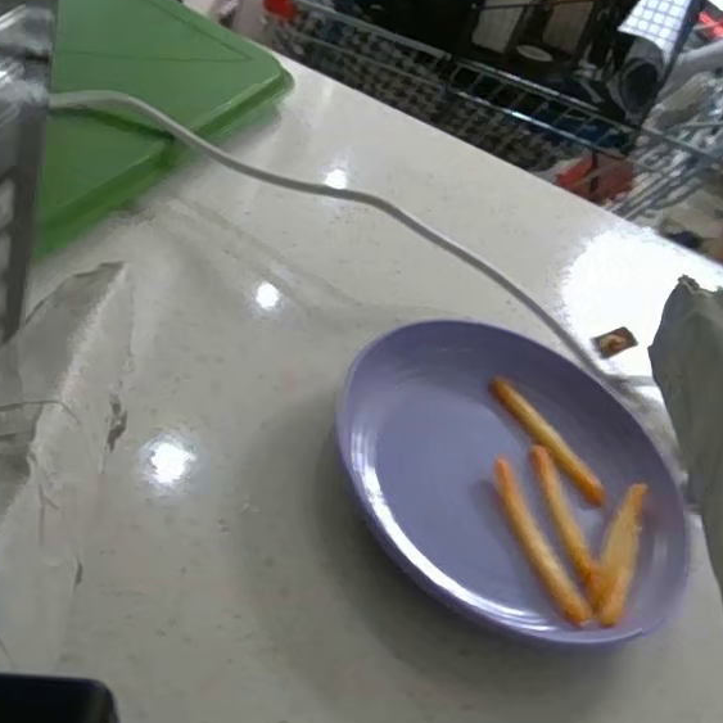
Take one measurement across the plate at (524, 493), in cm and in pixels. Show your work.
Real size ≈ 19.9 cm
Opposite edges: (348, 376), (679, 597)
Size in pixels = √((679 - 348)² + (597 - 376)²) = 398 px
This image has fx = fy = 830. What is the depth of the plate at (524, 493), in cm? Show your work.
Distance from the camera = focal length · real size / size in pixels = 830 · 19.9 / 398 = 41.5 cm
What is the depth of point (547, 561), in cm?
41.2
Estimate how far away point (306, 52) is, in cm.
109.7
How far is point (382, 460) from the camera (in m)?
0.43
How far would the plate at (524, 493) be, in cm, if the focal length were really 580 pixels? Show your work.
Distance from the camera = focal length · real size / size in pixels = 580 · 19.9 / 398 = 29.0 cm
